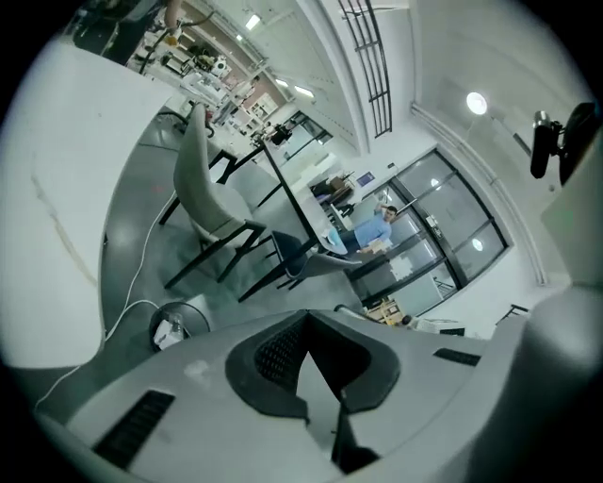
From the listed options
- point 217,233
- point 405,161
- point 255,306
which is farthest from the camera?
point 405,161

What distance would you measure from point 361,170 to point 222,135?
148.01 inches

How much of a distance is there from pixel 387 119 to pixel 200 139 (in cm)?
486.3

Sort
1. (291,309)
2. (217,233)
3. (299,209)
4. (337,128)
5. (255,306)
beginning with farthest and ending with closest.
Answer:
(337,128) → (291,309) → (255,306) → (299,209) → (217,233)

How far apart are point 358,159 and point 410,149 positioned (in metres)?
1.551

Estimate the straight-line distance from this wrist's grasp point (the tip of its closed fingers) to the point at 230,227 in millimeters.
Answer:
426

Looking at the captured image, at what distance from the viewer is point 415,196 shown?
3.178 meters

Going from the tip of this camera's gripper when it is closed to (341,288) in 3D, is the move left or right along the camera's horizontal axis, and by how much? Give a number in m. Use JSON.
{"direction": "right", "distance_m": 0.781}

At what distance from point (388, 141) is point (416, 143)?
83.5cm

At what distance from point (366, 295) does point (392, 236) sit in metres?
1.704

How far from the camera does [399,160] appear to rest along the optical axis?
3.198 meters

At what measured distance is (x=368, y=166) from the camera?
3.554 meters

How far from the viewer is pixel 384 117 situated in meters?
2.858

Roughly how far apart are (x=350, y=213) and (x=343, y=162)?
5.471ft

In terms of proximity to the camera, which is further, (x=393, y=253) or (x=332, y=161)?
(x=332, y=161)

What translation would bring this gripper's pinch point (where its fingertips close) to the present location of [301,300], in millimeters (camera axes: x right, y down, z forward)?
(-44, 614, 1417)

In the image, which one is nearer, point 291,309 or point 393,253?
point 291,309

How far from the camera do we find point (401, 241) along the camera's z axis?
324.6 cm

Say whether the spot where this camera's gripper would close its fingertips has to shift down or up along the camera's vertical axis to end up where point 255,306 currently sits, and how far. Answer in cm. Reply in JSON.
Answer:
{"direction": "down", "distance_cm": 44.8}

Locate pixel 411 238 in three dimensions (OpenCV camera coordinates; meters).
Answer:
(2.723, -0.068, 3.142)

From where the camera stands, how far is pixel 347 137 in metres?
3.798

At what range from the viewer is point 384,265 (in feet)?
11.034

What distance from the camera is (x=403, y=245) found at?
3.209 metres

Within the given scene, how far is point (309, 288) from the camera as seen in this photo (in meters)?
1.826

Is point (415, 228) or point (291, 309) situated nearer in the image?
point (291, 309)

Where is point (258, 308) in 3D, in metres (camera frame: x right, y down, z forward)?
(-0.353, 0.520, 1.019)

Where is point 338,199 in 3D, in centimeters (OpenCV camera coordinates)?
(90.1, -108.2, 359.7)
